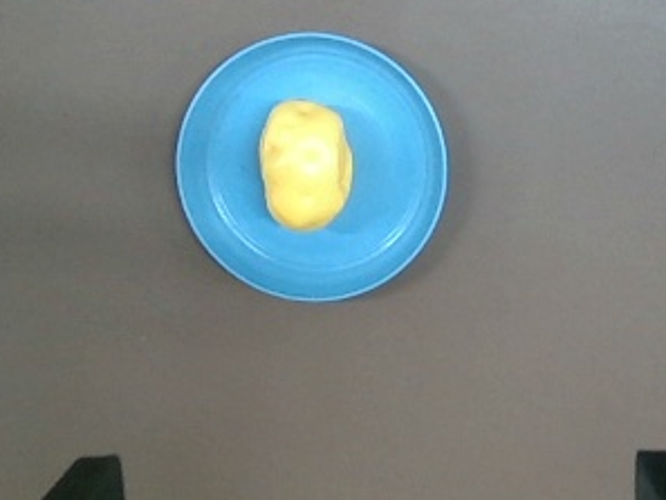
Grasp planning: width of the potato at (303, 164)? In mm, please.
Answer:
63 millimeters wide.
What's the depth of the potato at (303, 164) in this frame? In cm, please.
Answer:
The camera is 60.4 centimeters from the potato at (303, 164).
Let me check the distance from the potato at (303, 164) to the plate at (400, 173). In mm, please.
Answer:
79 millimeters or so.
